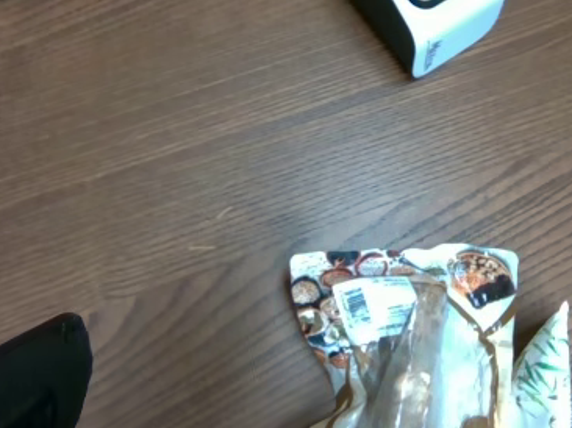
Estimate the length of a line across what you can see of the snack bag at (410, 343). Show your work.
Real size ≈ 13.2 cm
Opposite edges: (308, 343), (511, 343)
Size in the image = 511 - 308 = 203 px
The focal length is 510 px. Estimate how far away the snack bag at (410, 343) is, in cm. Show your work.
Distance = focal length × real size / size in the image = 510 × 13.2 / 203 = 33.2 cm
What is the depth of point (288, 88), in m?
0.395
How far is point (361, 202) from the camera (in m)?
0.376
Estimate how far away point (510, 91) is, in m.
0.413
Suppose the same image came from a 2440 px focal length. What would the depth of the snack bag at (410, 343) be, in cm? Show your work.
Distance = focal length × real size / size in the image = 2440 × 13.2 / 203 = 158.7 cm
